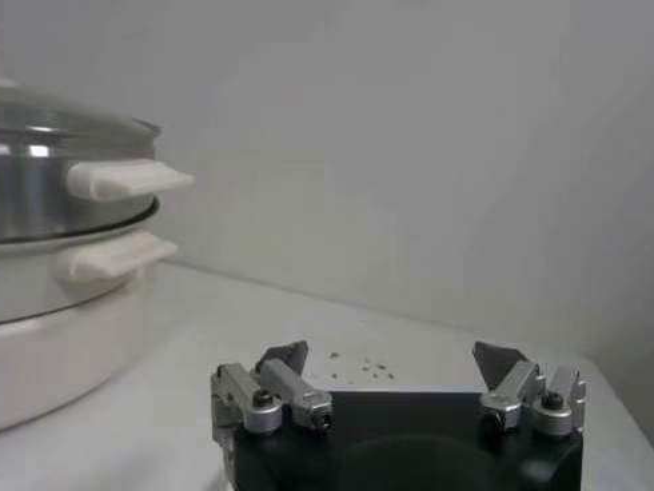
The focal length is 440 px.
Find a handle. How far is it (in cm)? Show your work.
Pixel: (107, 259)
Edge pixels: (58, 272), (172, 243)
Size in the image = √((172 - 58)² + (272 - 243)²) = 118 px
Real size ≈ 8.9 cm
Distance from the camera = focal length × real size / size in the image = 440 × 8.9 / 118 = 33.2 cm
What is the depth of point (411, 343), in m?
0.569
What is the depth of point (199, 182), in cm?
64.4
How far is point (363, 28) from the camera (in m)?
0.556
